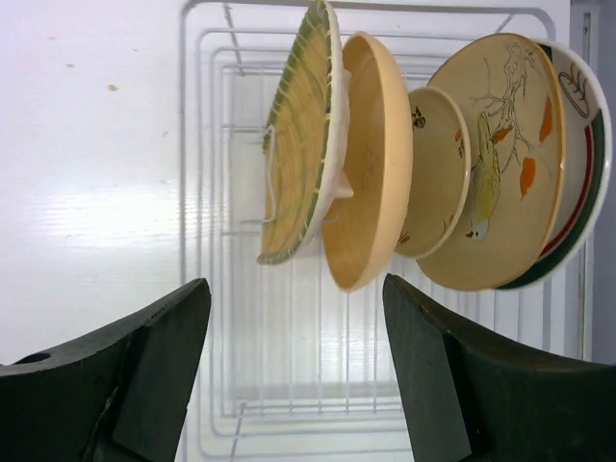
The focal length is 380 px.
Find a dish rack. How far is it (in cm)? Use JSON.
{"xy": [207, 206], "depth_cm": 40.8}
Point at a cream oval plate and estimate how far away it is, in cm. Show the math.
Pixel: (491, 164)
Opposite edges: (486, 288), (501, 33)
Apparent size = √((501 - 486)² + (288 - 33)²) = 255 px
Real size ≈ 18.4 cm
Depth = focal length × real size / apparent size = 380 × 18.4 / 255 = 27.4 cm
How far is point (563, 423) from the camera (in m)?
0.048
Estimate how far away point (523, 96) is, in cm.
26.5
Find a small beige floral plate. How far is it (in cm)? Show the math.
Pixel: (438, 173)
Opposite edges: (429, 254), (443, 91)
Apparent size = √((443 - 429)² + (254 - 91)²) = 164 px
Real size ≈ 13.1 cm
Depth = focal length × real size / apparent size = 380 × 13.1 / 164 = 30.4 cm
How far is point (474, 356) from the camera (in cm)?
7.1
